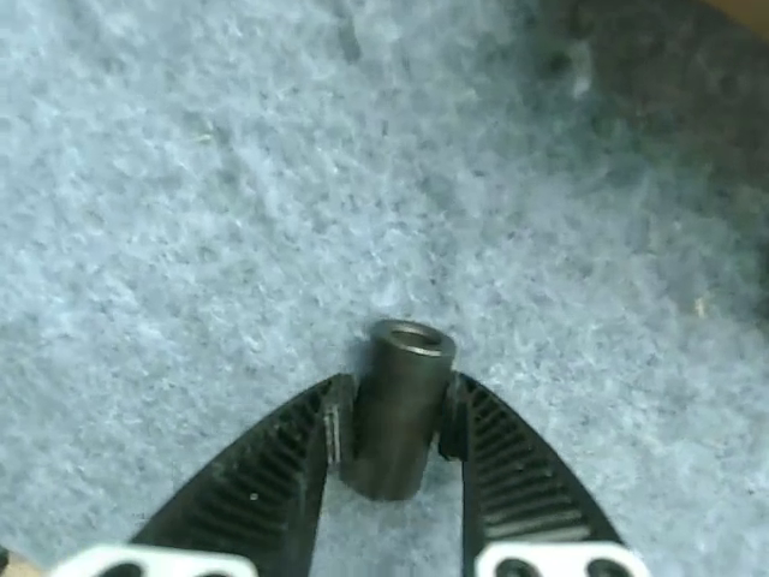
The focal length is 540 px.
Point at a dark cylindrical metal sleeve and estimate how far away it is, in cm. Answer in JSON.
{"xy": [399, 402], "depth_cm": 10.6}
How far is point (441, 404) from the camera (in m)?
0.11
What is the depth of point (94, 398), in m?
0.13
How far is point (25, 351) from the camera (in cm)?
12.7
